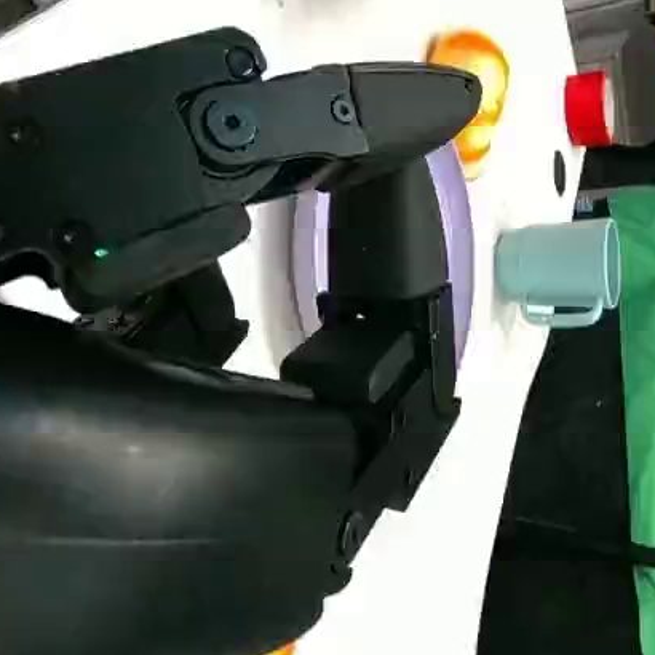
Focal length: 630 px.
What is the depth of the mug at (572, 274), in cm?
55.4
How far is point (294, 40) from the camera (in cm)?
30.9
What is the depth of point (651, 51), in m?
1.881
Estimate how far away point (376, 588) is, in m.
0.366
